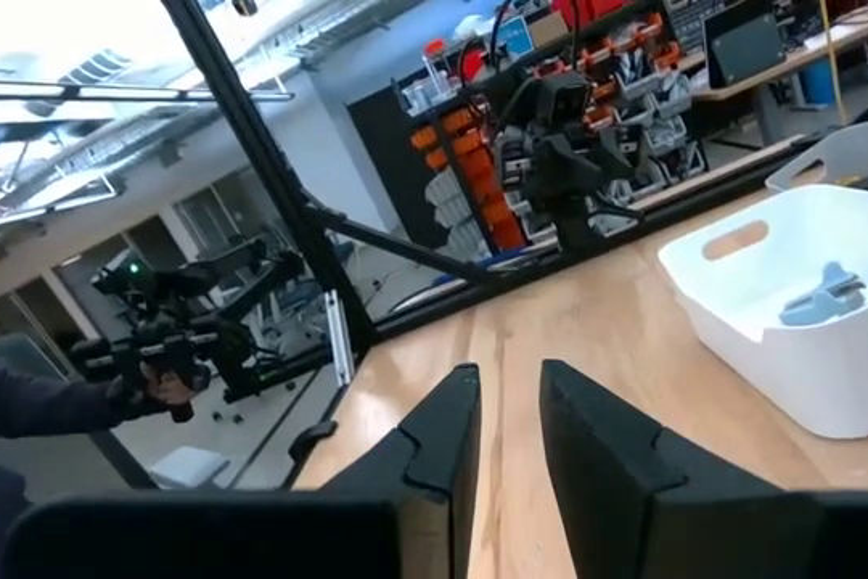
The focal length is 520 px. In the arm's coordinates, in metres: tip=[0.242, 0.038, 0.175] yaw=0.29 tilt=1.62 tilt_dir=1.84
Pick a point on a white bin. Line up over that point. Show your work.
White bin: at (852, 380)
Where the gripper would land: below the picture
Offset right in the picture ~ 0.147 m
Offset up in the picture ~ 0.149 m
Picture right, in the arm's axes = (cos(yaw), sin(yaw)) = (cos(0.29), sin(0.29)) = (0.958, 0.286)
Picture up, in the arm's axes = (-sin(yaw), cos(yaw)) = (-0.286, 0.958)
Move = offset right * picture right + offset up * picture up = 0.147 * (0.958, 0.286) + 0.149 * (-0.286, 0.958) = (0.098, 0.185) m
Goal = tip + move = (0.242, 0.038) + (0.098, 0.185) = (0.340, 0.223) m
Distance to move = sqrt(0.098**2 + 0.185**2) = 0.209 m
Lined up before moving (within 0.02 m)? 0.209 >= 0.02, so no
